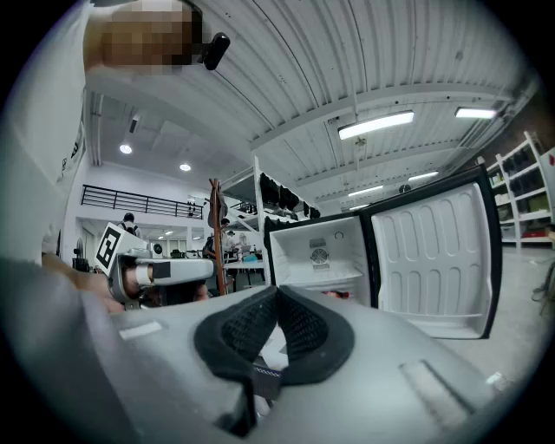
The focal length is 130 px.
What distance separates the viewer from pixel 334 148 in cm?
247.4

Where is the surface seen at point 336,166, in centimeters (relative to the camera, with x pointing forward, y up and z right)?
(323.2, 146.4, 157.4)

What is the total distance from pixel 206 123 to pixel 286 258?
2073 millimetres

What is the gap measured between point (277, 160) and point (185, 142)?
6.422 feet

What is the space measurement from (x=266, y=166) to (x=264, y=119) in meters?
1.101

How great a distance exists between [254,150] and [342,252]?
2.111 metres

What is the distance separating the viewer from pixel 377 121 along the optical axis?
51.91 inches

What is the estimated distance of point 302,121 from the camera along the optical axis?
1.627 metres

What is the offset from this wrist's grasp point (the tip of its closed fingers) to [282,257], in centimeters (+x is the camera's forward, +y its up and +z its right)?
(54.2, -13.2, 2.9)

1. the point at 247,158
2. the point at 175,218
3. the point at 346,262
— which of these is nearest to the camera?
the point at 346,262

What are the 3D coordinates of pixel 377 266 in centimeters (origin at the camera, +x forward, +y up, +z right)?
(36.9, -15.6, 33.9)

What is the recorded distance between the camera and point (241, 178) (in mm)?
1306

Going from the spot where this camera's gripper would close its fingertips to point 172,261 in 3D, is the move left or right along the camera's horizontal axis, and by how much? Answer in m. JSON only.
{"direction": "left", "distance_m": 0.115}

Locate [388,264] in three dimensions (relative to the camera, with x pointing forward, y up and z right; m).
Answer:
(0.346, -0.146, 0.364)

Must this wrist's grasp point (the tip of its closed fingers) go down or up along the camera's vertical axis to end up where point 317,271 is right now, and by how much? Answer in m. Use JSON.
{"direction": "down", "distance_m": 0.232}

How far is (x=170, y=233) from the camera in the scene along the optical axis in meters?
4.931

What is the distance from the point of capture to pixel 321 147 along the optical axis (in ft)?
7.992

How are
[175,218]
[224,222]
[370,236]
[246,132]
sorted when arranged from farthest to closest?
[175,218] → [246,132] → [224,222] → [370,236]

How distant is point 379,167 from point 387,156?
1.578 ft

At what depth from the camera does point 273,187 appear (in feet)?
3.787

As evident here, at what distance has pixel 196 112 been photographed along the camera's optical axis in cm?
126.6

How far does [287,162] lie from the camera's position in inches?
112.25

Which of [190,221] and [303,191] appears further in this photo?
[190,221]

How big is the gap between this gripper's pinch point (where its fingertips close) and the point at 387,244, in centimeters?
44.2

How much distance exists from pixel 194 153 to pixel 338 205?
5065 millimetres

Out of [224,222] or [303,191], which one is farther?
[303,191]

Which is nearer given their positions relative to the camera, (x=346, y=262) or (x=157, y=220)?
(x=346, y=262)
